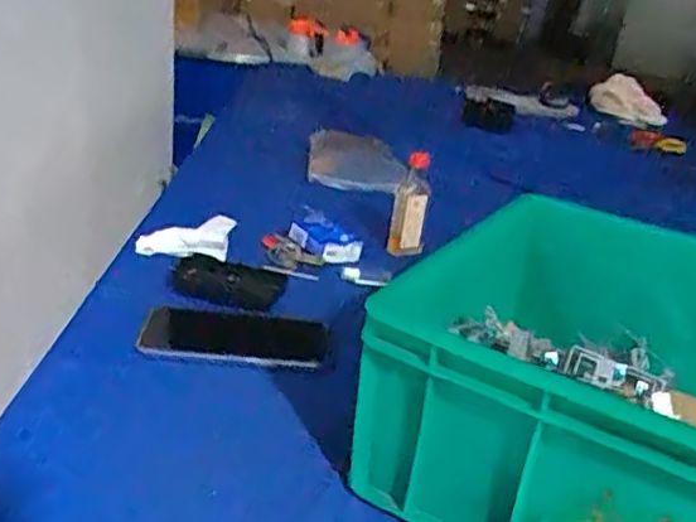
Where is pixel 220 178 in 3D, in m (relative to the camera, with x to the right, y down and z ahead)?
(-0.261, -0.168, 1.512)

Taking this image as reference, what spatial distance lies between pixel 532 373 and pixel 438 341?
5.7cm

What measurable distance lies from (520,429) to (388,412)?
86 millimetres

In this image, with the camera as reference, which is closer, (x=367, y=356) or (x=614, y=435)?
(x=614, y=435)

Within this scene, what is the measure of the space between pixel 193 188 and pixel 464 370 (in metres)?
1.255

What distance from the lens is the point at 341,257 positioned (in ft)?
2.623

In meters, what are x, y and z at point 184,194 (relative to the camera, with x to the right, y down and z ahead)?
(-0.346, -0.140, 1.570)

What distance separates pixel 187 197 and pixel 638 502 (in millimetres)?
1298

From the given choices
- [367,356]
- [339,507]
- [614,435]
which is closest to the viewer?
[614,435]

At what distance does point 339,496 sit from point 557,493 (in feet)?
0.505

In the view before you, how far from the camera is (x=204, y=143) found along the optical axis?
5.112 feet

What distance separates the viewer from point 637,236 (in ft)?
2.160

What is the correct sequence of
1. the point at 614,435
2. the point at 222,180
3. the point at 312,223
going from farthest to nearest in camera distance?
1. the point at 222,180
2. the point at 312,223
3. the point at 614,435

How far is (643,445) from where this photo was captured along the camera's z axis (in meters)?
0.384

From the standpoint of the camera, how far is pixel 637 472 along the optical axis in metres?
0.392

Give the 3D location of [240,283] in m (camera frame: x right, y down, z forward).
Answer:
(-0.107, 0.022, 0.739)

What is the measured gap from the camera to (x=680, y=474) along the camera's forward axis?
1.239 feet

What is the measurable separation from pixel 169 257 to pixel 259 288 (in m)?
0.109

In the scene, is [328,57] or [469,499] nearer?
[469,499]

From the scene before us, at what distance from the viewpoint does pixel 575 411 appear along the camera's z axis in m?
0.396

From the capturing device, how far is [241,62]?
68.34 inches

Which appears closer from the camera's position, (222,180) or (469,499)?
(469,499)

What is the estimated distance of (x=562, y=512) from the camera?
431mm
